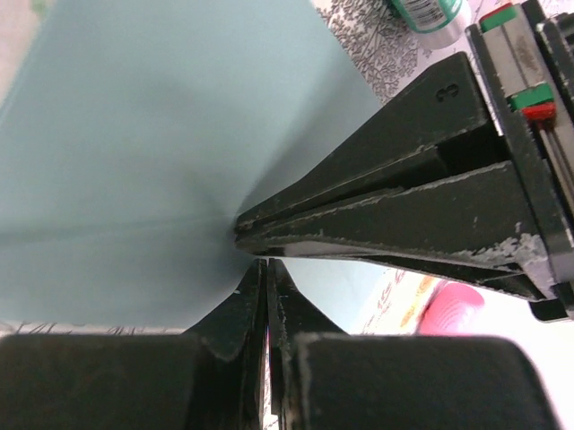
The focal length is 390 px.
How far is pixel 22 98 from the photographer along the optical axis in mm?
73

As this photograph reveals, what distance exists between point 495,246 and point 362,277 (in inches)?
6.02

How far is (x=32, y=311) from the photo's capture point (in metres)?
0.09

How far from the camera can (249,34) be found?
0.10 metres

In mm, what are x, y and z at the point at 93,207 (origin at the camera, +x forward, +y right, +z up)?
(93, -48, 2)

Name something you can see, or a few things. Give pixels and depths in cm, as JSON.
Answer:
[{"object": "envelope", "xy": [126, 152], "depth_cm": 9.3}]

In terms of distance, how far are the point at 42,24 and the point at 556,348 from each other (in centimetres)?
53.2

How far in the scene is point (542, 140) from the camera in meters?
0.09

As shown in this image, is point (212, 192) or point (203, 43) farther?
point (212, 192)

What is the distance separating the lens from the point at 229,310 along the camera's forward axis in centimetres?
9.2

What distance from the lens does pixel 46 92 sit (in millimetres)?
75

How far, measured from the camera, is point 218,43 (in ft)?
0.32

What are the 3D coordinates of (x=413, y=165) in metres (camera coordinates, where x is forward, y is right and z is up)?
(0.099, 0.032, 0.013)

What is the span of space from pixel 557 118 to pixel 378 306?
210mm

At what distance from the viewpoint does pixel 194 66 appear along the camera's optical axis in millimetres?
95

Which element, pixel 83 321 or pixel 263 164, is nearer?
pixel 83 321

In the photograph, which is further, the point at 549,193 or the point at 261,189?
the point at 261,189

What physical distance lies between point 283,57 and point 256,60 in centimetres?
1.1
